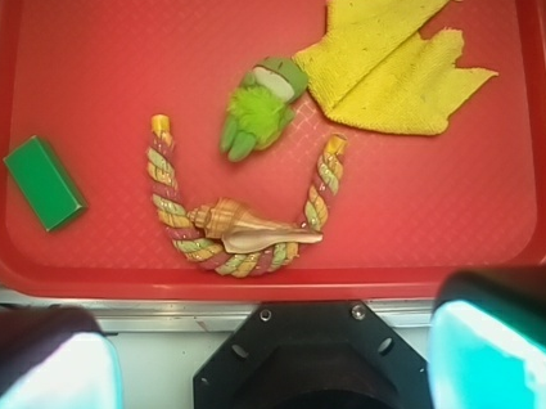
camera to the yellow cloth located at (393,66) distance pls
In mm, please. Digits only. 293
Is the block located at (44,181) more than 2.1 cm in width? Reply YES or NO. YES
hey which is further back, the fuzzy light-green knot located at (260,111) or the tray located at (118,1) tray
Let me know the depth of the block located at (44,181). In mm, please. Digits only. 278
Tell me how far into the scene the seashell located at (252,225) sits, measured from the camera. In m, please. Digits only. 0.265
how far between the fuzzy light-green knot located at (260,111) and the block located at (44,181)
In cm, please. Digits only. 15.3
